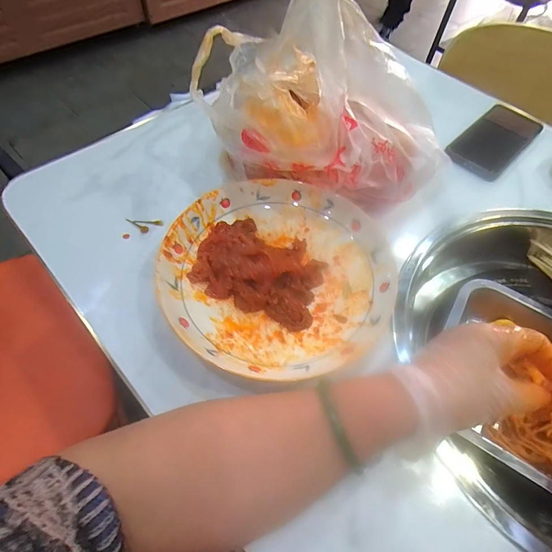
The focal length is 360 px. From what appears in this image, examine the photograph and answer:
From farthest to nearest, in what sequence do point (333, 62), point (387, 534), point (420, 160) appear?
point (420, 160), point (333, 62), point (387, 534)

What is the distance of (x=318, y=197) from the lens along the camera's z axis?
1.349ft

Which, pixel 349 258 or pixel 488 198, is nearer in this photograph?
pixel 349 258

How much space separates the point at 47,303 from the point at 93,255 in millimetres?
444

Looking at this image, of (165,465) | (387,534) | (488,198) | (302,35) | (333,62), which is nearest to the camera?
(165,465)

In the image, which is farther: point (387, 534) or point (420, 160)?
point (420, 160)

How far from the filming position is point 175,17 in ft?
7.397

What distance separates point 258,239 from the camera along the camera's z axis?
1.325 feet

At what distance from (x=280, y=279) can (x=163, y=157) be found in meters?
0.265

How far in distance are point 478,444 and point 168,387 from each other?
0.271 meters

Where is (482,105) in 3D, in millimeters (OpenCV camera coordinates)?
(338, -279, 589)

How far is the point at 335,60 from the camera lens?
0.303m

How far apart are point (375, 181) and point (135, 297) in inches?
10.93

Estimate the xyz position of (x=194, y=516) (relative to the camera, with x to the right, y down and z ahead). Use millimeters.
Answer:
(-49, 145, 217)

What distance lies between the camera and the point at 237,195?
1.343ft

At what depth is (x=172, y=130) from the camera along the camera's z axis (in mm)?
525

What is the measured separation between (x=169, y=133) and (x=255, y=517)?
48.5 cm

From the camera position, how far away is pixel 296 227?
417 mm

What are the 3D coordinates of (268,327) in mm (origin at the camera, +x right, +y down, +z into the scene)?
(-7, 51, 352)

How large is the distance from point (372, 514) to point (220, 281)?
0.776 ft

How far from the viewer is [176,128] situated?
1.732 feet

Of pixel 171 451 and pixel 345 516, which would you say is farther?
pixel 345 516

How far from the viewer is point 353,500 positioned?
28.0 centimetres
